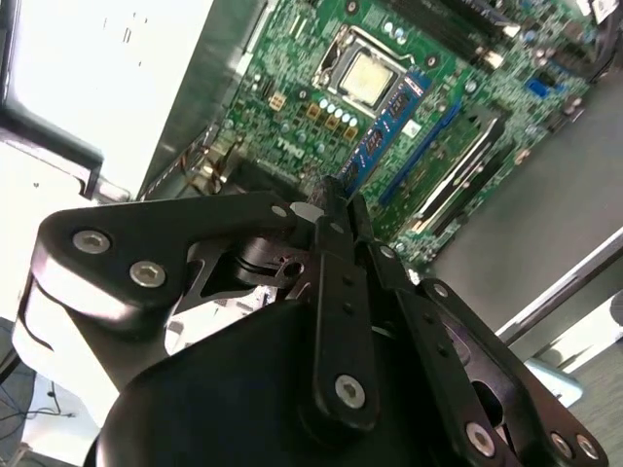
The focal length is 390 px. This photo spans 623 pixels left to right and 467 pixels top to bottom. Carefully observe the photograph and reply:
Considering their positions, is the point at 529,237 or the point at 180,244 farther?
the point at 529,237

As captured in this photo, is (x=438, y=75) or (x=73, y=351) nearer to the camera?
(x=73, y=351)

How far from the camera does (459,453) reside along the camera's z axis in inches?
2.45

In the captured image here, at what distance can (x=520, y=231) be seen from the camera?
1.004 ft

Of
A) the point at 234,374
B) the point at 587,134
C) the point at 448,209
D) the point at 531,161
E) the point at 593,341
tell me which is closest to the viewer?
the point at 234,374

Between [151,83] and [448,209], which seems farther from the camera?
[448,209]

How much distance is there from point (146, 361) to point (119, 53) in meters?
0.166

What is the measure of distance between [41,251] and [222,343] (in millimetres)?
37

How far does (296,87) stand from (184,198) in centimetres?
24.8

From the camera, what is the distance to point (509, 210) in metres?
0.328

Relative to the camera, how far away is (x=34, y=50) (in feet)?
0.600

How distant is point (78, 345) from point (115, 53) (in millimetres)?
162

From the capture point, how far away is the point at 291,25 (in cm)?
29.7

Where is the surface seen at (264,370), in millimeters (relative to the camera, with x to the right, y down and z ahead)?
(-8, 25, 70)

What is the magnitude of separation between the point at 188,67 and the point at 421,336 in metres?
0.165

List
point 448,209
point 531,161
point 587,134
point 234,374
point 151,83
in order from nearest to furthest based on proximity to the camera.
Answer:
point 234,374
point 151,83
point 587,134
point 531,161
point 448,209

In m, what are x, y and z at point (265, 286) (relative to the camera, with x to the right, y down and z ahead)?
(-0.014, 0.018, 0.123)

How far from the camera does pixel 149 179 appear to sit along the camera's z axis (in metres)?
0.229

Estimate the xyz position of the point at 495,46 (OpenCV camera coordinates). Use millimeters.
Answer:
(138, -137, 285)

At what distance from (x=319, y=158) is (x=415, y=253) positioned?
14.0 cm

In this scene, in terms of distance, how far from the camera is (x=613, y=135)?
10.51 inches

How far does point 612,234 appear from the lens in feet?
0.675

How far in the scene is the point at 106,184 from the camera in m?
0.216
